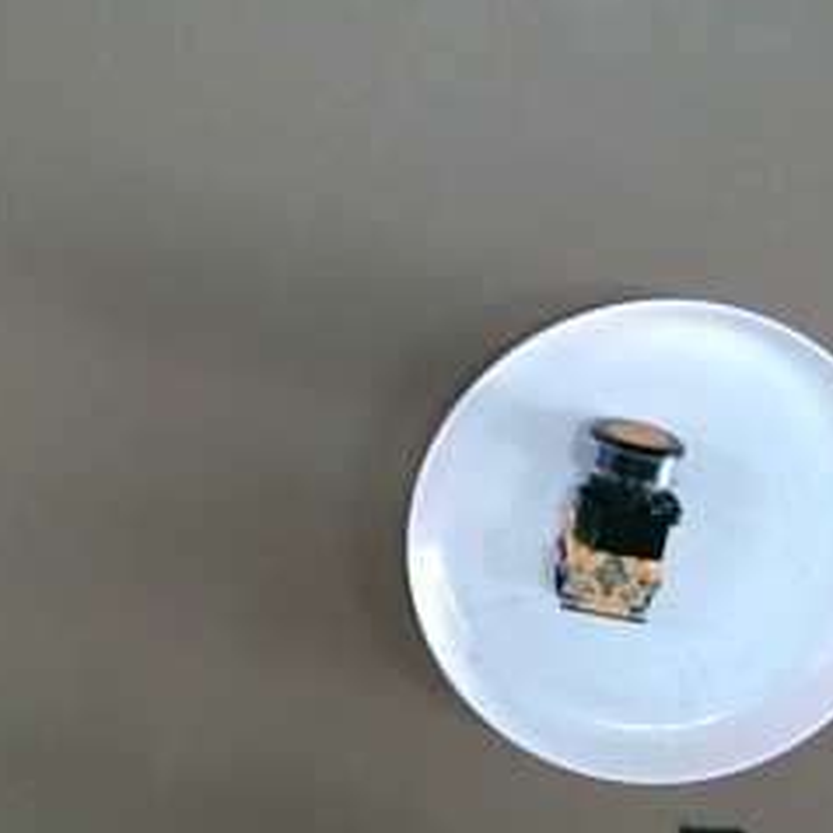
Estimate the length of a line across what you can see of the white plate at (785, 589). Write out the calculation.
Physical size ≈ 18.2 cm
Edge pixels: (661, 302), (661, 782)
Apparent size = 782 − 302 = 480 px
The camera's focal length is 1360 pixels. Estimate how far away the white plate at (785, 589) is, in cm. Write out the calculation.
Distance = focal length × physical size ÷ apparent size = 1360 × 18.2 ÷ 480 = 51.6 cm
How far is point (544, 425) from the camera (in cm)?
49.9
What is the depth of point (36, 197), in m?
0.497
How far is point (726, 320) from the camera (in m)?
0.482
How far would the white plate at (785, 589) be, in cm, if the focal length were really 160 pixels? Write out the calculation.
Distance = focal length × physical size ÷ apparent size = 160 × 18.2 ÷ 480 = 6.1 cm
